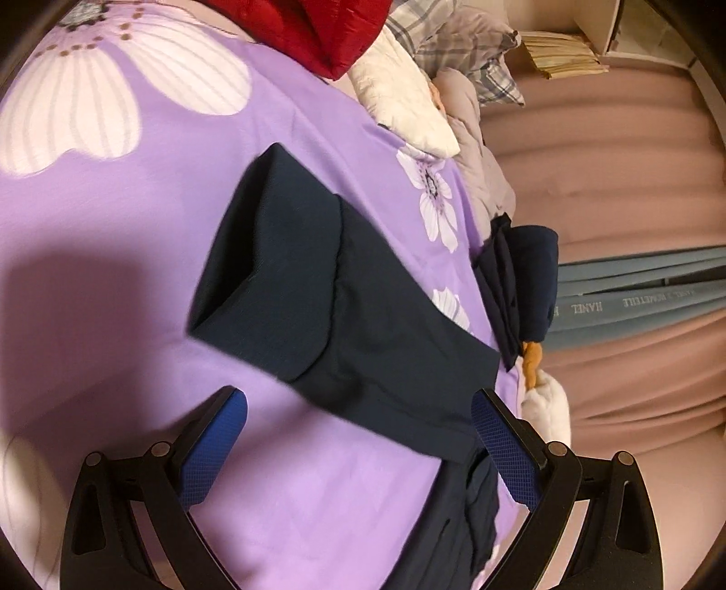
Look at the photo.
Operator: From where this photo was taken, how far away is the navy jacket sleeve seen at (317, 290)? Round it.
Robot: 6 inches
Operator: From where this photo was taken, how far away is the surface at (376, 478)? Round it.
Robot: 7 inches
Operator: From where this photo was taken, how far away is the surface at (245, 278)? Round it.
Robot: 4 inches
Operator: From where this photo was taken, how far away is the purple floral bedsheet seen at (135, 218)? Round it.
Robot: 3 inches
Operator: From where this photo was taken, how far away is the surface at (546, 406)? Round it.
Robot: 31 inches
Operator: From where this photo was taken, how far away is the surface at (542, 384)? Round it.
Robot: 33 inches
